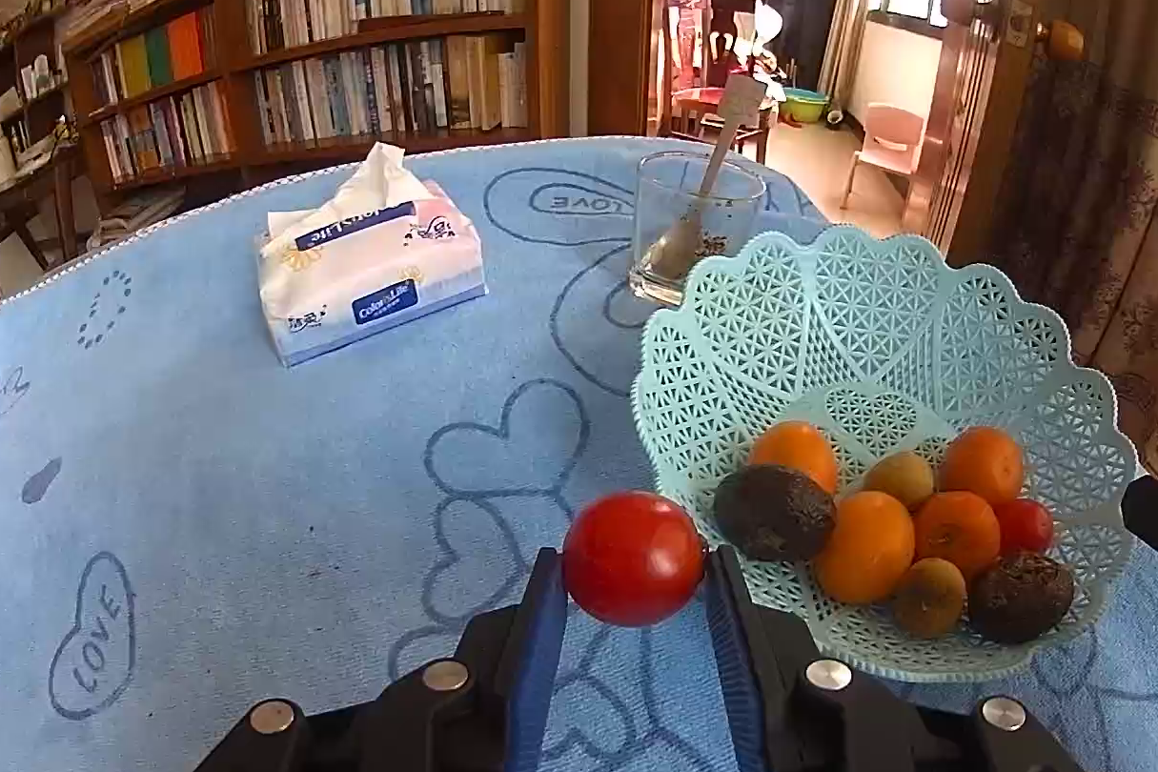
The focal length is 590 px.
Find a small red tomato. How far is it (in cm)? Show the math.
Pixel: (633, 553)
Edges: (562, 558), (703, 558)
Apparent span = 703 - 562 = 141 px
True span ≈ 2.8 cm
Depth = focal length * true span / apparent span = 590 * 2.8 / 141 = 11.7 cm
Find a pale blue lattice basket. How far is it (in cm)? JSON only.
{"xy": [850, 334], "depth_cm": 28.2}
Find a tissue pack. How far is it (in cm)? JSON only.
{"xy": [390, 252], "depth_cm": 28.5}
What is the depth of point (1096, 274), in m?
0.65
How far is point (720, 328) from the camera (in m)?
0.26
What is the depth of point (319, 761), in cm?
6.2
